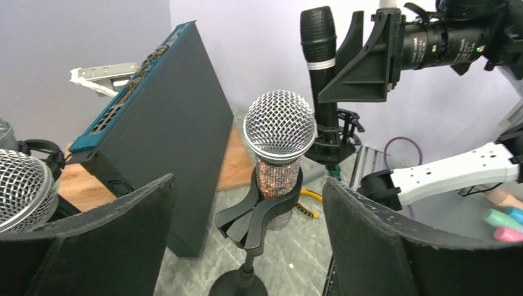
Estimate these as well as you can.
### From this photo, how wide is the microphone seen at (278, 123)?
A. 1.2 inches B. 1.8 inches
B

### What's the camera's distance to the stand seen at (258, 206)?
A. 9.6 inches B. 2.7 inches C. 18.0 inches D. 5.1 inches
A

